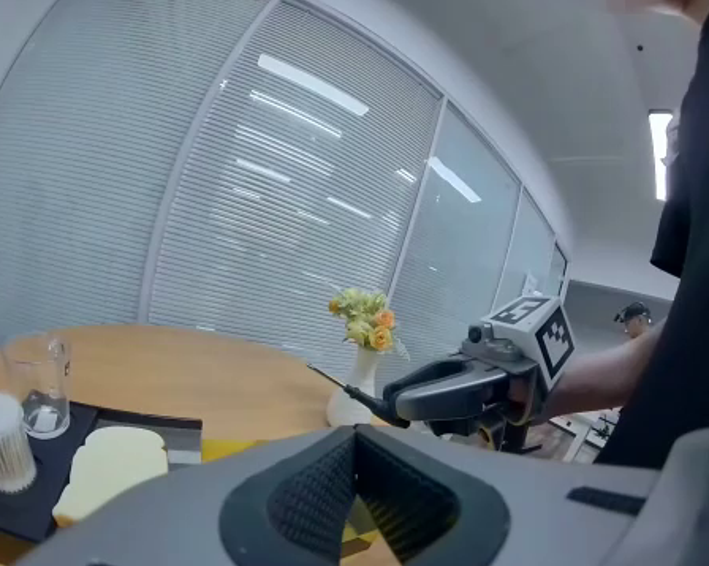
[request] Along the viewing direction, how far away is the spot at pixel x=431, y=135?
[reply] 129.9 centimetres
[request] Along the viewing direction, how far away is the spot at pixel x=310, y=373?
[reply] 75.5 centimetres
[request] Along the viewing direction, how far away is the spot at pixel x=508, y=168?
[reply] 174.6 centimetres
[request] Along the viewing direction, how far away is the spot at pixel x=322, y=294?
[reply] 111.2 centimetres
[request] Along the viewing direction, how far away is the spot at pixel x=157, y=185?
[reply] 71.5 centimetres
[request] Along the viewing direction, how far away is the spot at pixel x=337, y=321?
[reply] 117.3 centimetres
